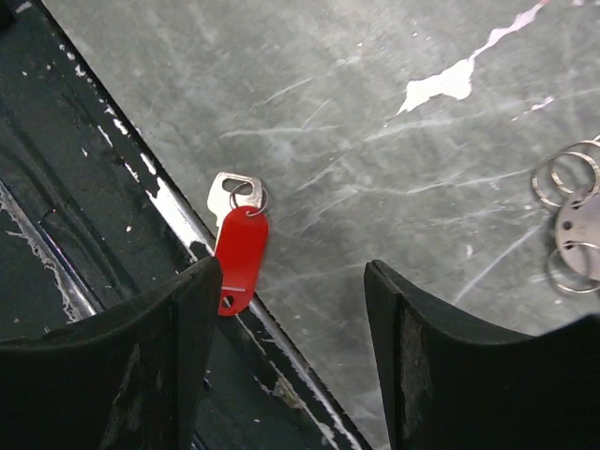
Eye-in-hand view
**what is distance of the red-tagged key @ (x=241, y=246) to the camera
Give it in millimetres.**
around 162 millimetres

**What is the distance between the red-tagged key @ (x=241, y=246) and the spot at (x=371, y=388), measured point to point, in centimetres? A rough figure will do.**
around 9 centimetres

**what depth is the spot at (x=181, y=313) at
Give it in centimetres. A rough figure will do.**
around 10 centimetres

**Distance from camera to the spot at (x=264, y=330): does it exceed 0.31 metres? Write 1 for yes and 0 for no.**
0

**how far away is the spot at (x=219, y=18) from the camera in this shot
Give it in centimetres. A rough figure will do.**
around 17 centimetres

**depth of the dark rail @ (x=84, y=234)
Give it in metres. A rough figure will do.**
around 0.17 metres

